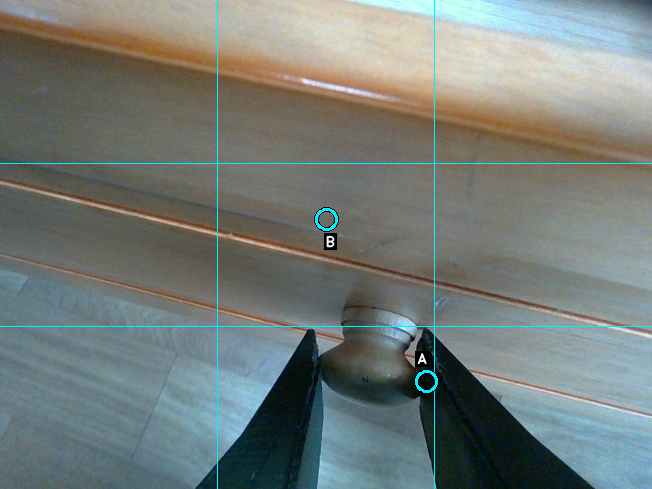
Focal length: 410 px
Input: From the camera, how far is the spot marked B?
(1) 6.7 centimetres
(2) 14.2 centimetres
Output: 1
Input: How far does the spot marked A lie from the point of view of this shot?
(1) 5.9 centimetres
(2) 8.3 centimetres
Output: 2
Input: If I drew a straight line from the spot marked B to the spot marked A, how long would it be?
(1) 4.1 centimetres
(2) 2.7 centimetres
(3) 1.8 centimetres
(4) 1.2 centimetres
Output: 1
